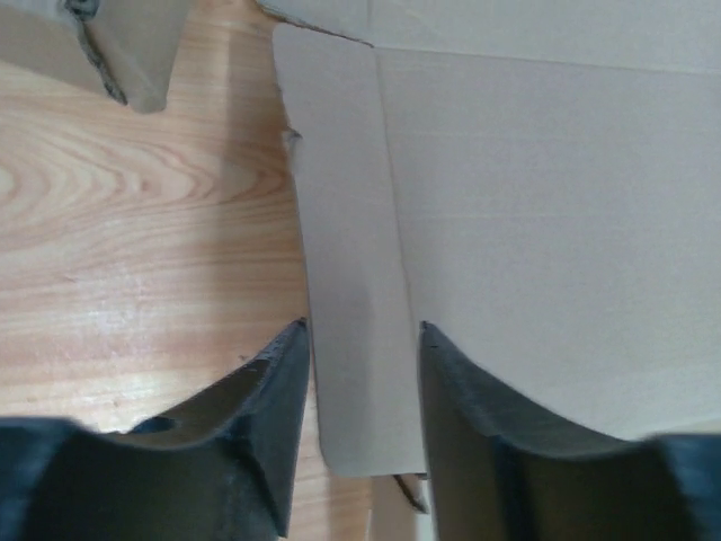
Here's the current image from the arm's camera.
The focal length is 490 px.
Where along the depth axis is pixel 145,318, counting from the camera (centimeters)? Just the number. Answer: 20.0
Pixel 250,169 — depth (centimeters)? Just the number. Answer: 20.7
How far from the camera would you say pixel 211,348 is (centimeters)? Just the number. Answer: 21.0
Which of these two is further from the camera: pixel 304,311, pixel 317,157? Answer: pixel 304,311
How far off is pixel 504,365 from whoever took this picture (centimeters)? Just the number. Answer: 20.2
